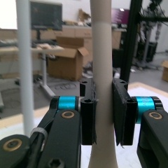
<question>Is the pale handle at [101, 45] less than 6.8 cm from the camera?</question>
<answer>No.</answer>
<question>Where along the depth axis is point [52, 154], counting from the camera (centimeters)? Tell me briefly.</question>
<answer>4.9 cm, roughly.</answer>
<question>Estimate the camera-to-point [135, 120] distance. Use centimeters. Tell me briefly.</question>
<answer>Estimated at 7.7 cm.</answer>
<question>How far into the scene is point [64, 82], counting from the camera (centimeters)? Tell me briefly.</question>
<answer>Estimated at 248.7 cm.</answer>
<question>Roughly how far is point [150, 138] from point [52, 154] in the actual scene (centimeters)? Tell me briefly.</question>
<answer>roughly 4.0 cm</answer>
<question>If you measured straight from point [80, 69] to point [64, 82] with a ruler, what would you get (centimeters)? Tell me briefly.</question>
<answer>Around 34.8 cm, point to point.</answer>
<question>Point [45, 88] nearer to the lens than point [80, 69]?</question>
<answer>Yes.</answer>
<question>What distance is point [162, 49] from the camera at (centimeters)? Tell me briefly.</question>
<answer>Around 438.0 cm.</answer>
